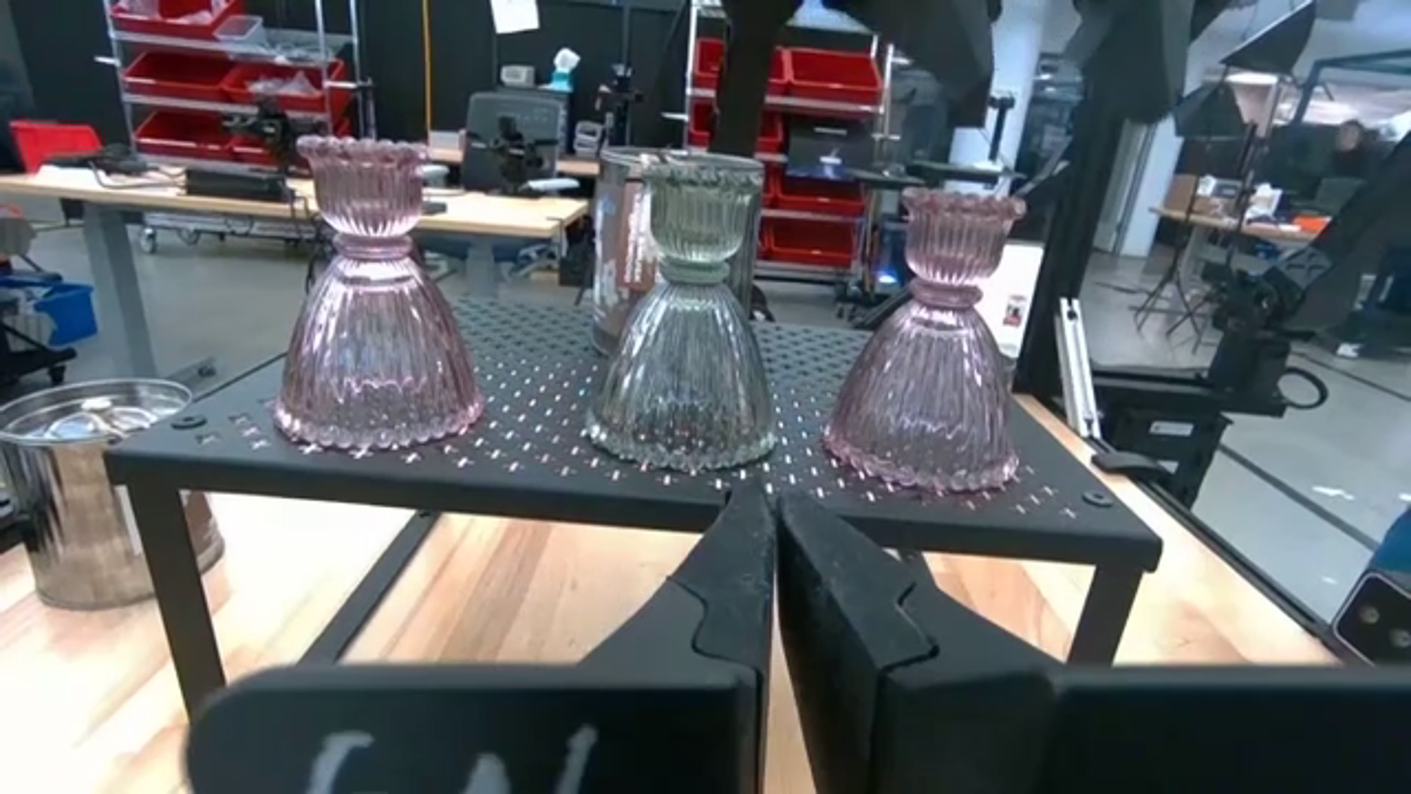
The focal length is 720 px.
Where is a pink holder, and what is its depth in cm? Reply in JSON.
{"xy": [371, 298], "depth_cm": 22.2}
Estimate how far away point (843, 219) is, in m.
4.196
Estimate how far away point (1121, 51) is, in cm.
22.7
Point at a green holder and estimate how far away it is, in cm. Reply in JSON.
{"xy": [686, 320], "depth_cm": 23.2}
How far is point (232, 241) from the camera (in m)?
4.590
